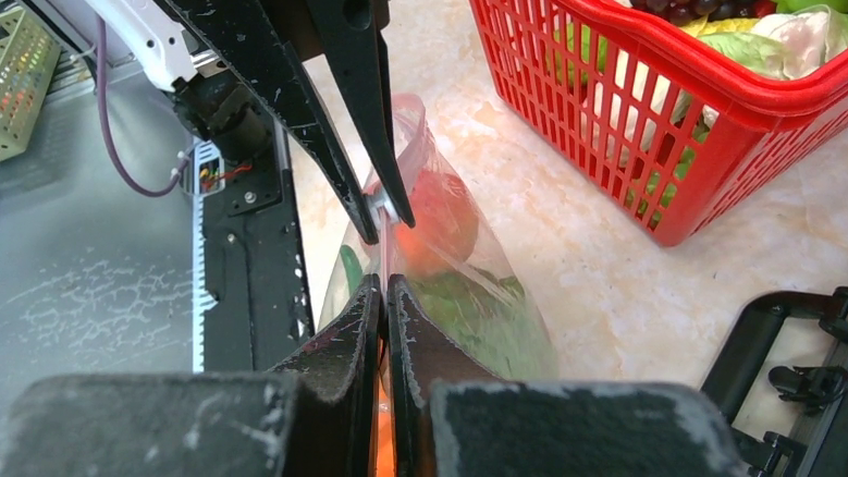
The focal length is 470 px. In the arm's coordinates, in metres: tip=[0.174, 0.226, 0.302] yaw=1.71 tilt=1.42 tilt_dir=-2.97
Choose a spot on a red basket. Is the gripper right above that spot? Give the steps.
Red basket: at (617, 136)
Where the gripper would land: (468, 420)
Gap right in the picture ≈ 0.137 m
Gap up in the picture ≈ 0.180 m
Picture right, in the arm's axes = (cos(yaw), sin(yaw)) = (cos(1.71), sin(1.71)) = (-0.139, 0.990)
Picture up, in the arm's axes = (-sin(yaw), cos(yaw)) = (-0.990, -0.139)
Move = gap right × picture right + gap up × picture up = 0.137 × (-0.139, 0.990) + 0.180 × (-0.990, -0.139) = (-0.197, 0.111) m
Goal = tip + move = (0.174, 0.226) + (-0.197, 0.111) = (-0.023, 0.337) m
Distance to move = √((-0.197)² + 0.111²) = 0.226 m
Lined up (within 0.02 m)? 0.226 ≥ 0.02, so no
